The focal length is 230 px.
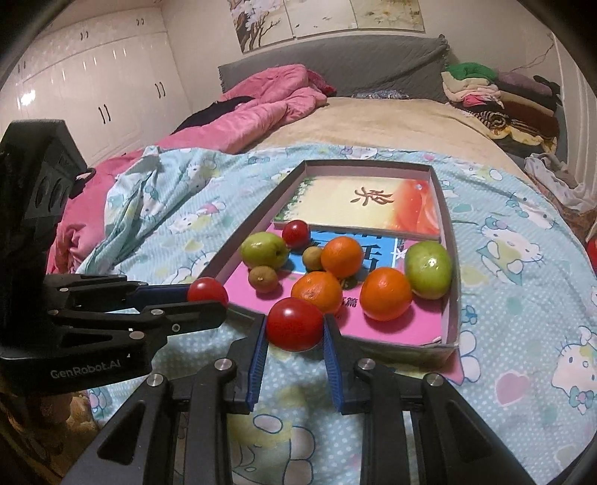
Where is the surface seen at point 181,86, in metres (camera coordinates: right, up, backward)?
(-1.432, 2.176, -1.957)

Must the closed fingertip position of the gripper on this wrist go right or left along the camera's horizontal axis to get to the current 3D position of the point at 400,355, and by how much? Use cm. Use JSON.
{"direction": "right", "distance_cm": 7.0}

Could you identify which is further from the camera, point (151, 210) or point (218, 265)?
point (151, 210)

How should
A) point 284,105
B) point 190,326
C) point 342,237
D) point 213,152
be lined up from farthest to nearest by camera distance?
point 284,105 → point 213,152 → point 342,237 → point 190,326

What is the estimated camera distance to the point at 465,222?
0.746 feet

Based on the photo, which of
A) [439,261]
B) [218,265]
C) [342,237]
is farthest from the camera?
[218,265]

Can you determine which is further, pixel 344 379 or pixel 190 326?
pixel 190 326

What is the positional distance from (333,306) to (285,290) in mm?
63

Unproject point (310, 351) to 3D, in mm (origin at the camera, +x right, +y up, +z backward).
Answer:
(11, -72, -173)

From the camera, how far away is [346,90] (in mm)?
1501

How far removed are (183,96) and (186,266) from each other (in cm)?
300.7

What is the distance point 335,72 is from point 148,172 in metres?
1.829

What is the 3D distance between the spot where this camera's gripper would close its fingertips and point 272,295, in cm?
8.7

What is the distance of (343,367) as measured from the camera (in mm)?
78

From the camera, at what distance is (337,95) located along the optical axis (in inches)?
60.87

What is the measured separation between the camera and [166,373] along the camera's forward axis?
0.166 metres

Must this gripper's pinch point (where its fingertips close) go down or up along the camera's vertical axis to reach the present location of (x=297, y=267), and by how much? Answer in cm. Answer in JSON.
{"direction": "up", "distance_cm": 3.0}

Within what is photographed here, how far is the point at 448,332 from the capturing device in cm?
13.1

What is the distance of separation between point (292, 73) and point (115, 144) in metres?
1.804

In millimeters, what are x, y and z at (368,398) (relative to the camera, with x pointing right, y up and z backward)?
(24, -45, -63)

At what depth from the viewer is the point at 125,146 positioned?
1.632 meters

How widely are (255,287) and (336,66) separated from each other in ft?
6.752

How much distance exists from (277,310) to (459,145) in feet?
2.174

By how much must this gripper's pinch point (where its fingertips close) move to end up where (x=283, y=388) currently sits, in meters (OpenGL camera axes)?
(-0.011, -0.060, -0.026)

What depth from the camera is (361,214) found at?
0.262 m

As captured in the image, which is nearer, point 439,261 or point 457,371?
point 457,371

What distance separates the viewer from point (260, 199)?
35.6cm
